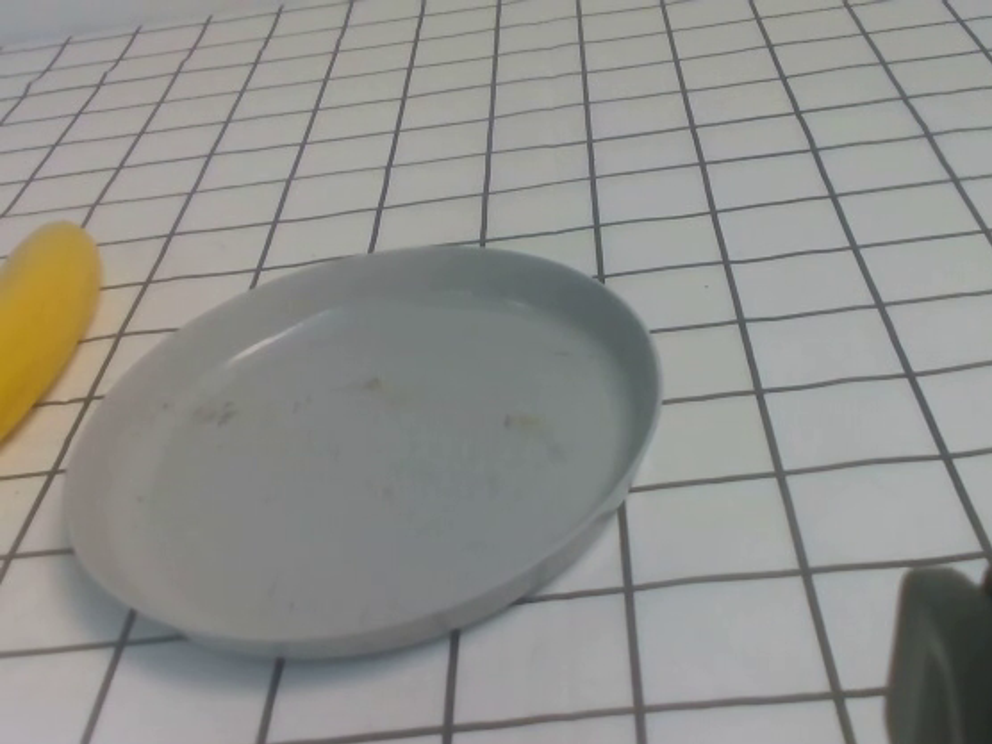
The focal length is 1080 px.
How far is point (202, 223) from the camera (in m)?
0.498
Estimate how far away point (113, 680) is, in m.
0.303
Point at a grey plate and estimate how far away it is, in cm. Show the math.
Position in the image: (357, 445)
Edge pixels: (63, 505), (659, 405)
Size in the image = sqrt((659 - 63)^2 + (505 - 405)^2) = 604 px
Real size: about 18.8 cm
Depth = focal length * real size / size in the image = 1080 * 18.8 / 604 = 33.6 cm
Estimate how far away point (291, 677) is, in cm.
29.5
